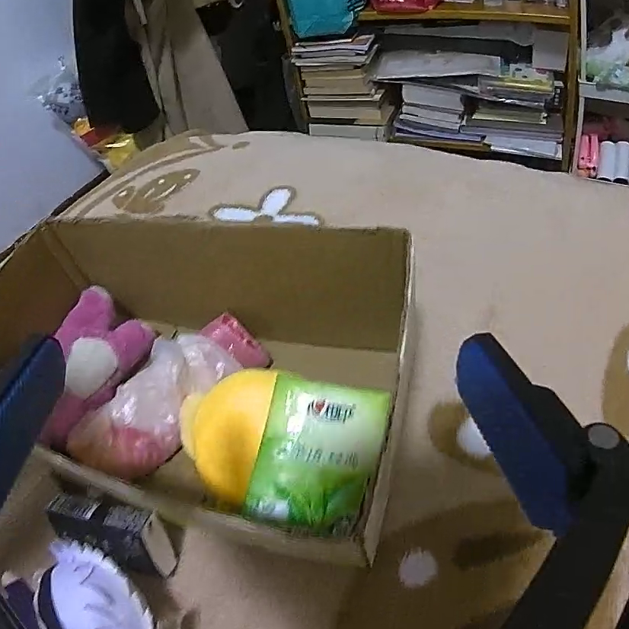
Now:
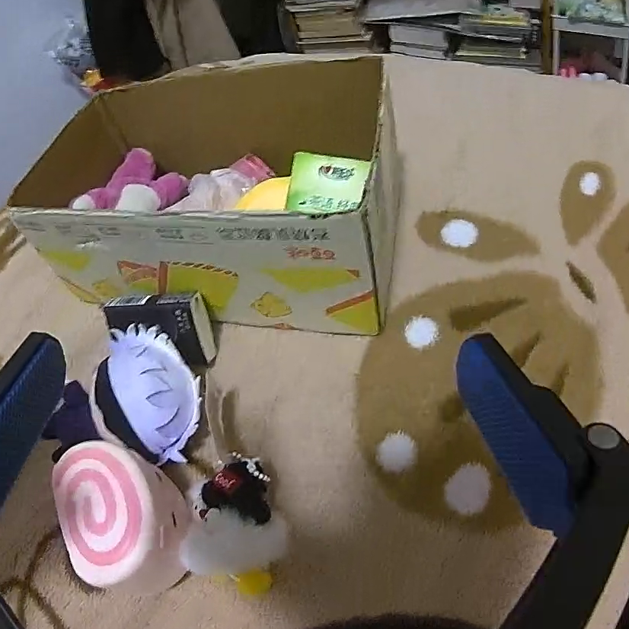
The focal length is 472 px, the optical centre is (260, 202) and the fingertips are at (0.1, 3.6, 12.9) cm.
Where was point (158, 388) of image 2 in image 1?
[104, 624]
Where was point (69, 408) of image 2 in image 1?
[15, 604]
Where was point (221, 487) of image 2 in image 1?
out of view
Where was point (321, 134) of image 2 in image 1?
[322, 312]
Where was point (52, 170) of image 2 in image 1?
out of view
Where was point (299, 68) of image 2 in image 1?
[297, 231]
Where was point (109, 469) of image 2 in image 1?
out of view
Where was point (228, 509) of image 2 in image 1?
out of view
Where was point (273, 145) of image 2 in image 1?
[260, 309]
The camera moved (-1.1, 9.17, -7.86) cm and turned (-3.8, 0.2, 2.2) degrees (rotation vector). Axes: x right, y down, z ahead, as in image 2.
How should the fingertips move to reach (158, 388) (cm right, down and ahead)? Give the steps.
Match in image 1: (104, 624)
Lens distortion: too large to triangulate
Estimated depth ≈ 23.7 cm
Right of the camera ≈ -5.6 cm
Down from the camera ≈ 10.1 cm
Offset = (right, down, depth) − fingertips = (-5.6, 10.1, 23.7) − (0.1, 3.6, 12.9) = (-5.7, 6.5, 10.8) cm
If I closed now, would that point be between the fingertips? no
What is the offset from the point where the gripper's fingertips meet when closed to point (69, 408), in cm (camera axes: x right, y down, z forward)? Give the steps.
Match in image 1: (15, 604)
Lens distortion: too large to triangulate
Estimated depth ≈ 25.3 cm
Right of the camera ≈ -11.8 cm
Down from the camera ≈ 12.7 cm
Offset = (right, down, depth) − fingertips = (-11.8, 12.7, 25.3) − (0.1, 3.6, 12.9) = (-11.9, 9.1, 12.4) cm
If I closed now, would that point be between the fingertips? no
